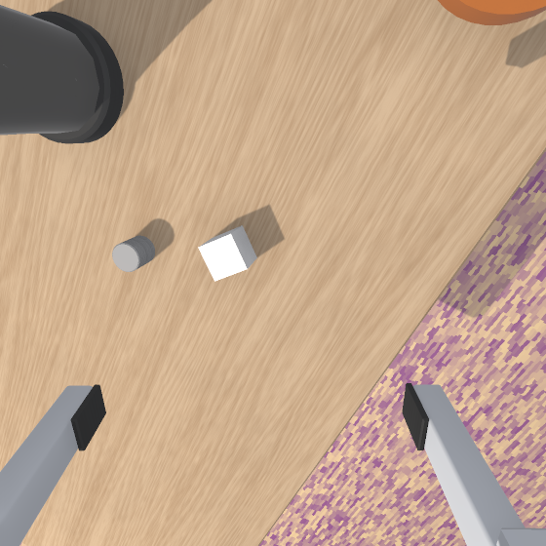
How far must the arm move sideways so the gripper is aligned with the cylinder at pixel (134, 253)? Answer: 10.8 cm to the left
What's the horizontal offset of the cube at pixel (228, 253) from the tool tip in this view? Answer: 2.9 cm to the left
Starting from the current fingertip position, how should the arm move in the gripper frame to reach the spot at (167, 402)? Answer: 10.4 cm to the left / 18.1 cm down / 20.8 cm forward
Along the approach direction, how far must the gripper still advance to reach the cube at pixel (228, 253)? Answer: Approximately 17.0 cm
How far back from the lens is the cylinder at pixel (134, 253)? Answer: Approximately 31.6 cm
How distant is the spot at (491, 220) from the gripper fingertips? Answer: Approximately 22.9 cm
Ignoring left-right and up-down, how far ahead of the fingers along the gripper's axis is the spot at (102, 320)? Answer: Approximately 22.4 cm
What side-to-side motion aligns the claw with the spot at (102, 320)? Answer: 16.2 cm to the left
